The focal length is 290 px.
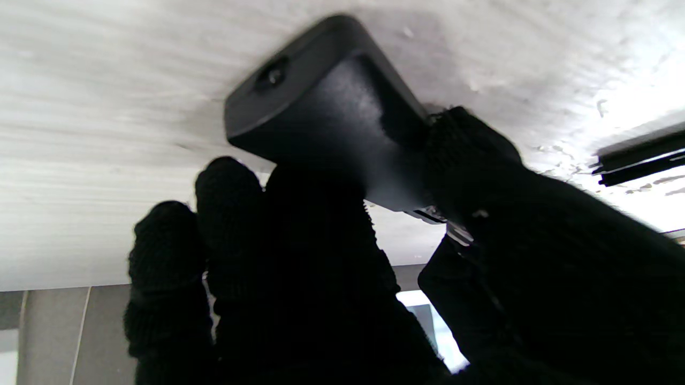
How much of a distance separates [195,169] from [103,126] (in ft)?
0.102

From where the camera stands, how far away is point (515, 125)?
0.099 m

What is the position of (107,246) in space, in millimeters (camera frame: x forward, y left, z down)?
(188, 149, 34)

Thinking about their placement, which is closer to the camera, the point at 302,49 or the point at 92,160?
the point at 302,49

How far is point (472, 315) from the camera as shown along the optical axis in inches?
5.98

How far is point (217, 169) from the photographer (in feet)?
0.266

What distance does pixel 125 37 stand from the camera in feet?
0.171

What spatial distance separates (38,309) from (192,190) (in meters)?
0.364

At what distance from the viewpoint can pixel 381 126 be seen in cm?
7.5

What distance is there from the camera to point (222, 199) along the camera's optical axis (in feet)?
0.258

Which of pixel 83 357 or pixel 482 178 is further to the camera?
pixel 83 357

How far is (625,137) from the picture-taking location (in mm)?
119

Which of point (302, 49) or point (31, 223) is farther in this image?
point (31, 223)

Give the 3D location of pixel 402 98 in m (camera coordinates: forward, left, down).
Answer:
(0.069, -0.015, -0.022)

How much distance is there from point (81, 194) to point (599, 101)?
18.4 cm

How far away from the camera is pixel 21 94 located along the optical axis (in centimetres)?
6.1

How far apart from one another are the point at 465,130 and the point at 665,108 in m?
0.088

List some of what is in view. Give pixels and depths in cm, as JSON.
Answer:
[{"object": "remote", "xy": [321, 107], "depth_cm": 6.4}]
